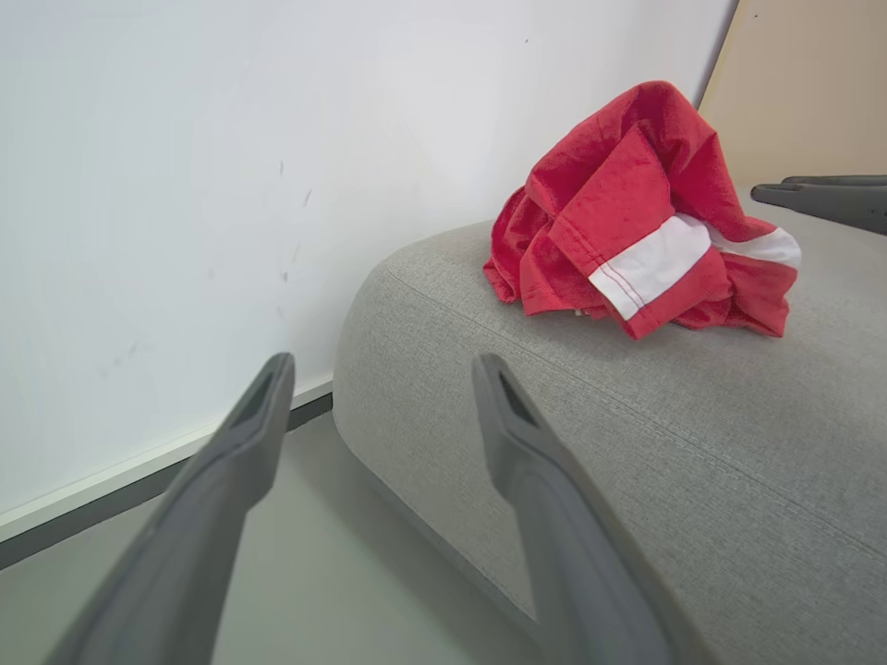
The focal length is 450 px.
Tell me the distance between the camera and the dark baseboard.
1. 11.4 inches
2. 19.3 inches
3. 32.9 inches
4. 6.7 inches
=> 2. 19.3 inches
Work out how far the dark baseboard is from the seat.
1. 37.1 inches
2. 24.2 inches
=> 2. 24.2 inches
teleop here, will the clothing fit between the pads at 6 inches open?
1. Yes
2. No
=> 2. No
